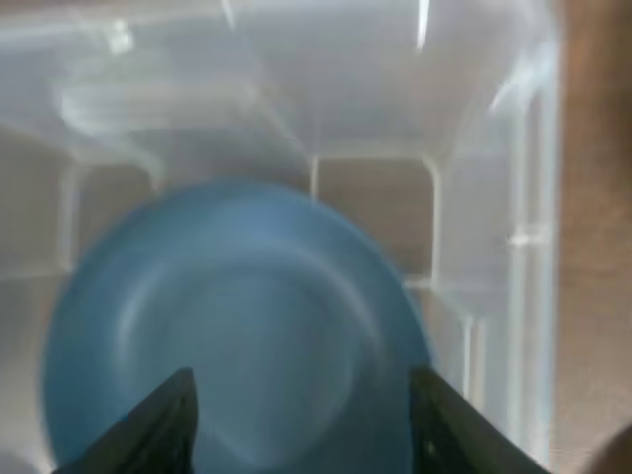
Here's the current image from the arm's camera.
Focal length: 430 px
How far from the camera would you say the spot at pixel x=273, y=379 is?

~9.6 inches

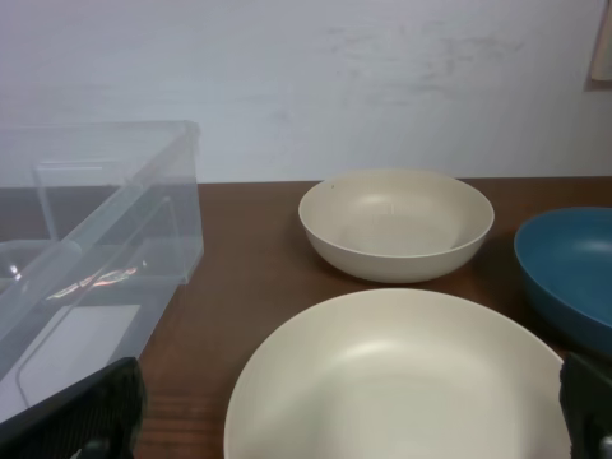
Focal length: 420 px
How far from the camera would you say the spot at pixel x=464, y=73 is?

~20.9 inches

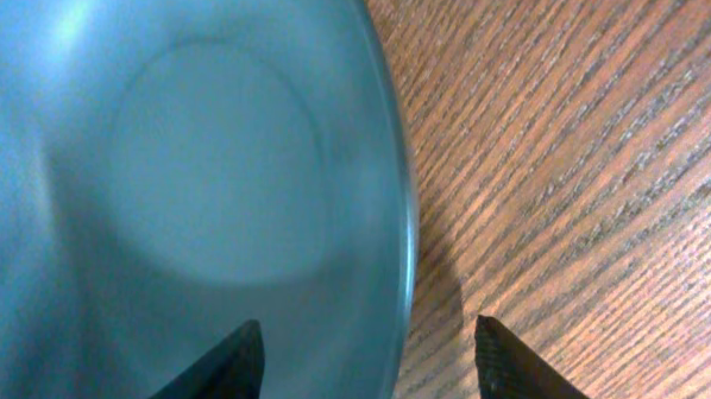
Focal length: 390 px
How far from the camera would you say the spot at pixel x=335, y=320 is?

~4.9 inches

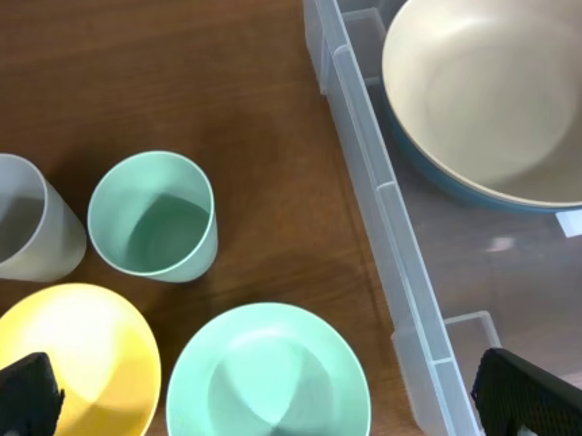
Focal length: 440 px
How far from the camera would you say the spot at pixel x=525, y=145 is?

~13.7 inches

